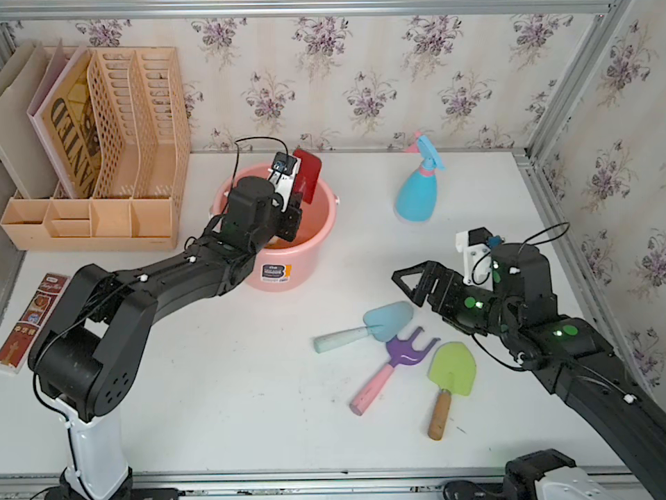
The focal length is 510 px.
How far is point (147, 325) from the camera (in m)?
0.505
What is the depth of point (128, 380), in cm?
51.8
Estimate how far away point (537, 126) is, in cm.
121.9
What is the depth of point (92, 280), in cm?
51.6
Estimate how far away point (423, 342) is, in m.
0.917
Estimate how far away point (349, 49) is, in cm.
107.6
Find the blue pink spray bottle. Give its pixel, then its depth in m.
(417, 202), 1.100 m
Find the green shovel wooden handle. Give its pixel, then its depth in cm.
(452, 366), 88.9 cm
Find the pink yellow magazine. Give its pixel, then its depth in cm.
(63, 112), 94.3 cm
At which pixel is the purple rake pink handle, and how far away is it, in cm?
(398, 351), 91.0 cm
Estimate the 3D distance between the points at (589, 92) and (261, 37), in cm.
71.4
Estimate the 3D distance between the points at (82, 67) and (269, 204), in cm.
52.6
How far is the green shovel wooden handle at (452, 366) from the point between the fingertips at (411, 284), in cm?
19.7
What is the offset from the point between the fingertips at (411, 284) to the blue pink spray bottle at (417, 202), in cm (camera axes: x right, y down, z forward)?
8.8, -13.0, 28.9
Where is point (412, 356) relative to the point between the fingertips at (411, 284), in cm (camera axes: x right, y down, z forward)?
2.2, 13.8, 7.9
